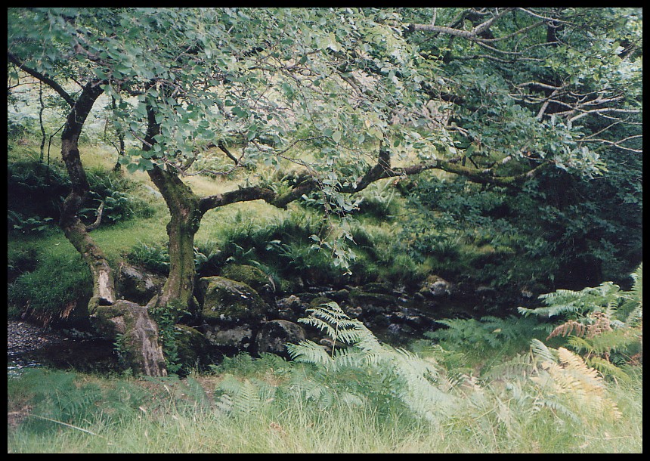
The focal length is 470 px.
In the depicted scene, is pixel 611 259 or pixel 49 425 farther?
pixel 611 259

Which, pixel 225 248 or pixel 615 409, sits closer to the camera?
pixel 615 409

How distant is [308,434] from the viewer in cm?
300

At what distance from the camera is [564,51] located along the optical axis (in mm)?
5730

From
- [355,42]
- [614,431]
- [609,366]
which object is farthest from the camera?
[355,42]

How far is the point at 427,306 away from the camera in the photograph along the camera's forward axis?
7656 mm

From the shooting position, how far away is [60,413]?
328cm

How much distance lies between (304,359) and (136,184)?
18.1 feet

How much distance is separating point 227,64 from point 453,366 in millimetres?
4099

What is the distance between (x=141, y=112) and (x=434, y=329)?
18.3 feet

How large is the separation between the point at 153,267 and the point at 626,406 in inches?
238

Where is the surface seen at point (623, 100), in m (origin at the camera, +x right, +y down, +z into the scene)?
(4.12, -1.79, 6.54)

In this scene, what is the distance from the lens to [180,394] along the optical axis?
3.79 meters

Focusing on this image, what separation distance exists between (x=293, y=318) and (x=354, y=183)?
8.25ft

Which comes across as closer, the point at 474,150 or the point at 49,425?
the point at 49,425

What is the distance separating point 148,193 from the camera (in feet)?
26.5

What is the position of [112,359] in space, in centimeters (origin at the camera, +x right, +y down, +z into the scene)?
(-263, 159, 585)

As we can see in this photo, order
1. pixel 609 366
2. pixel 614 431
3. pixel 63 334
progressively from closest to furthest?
pixel 614 431 < pixel 609 366 < pixel 63 334

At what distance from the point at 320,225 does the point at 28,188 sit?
4721 mm

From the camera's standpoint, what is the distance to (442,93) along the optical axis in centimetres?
643

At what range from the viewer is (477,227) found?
22.9ft

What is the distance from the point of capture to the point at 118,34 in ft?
10.4

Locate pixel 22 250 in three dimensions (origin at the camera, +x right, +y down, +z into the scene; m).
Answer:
(-4.39, 0.29, 6.86)
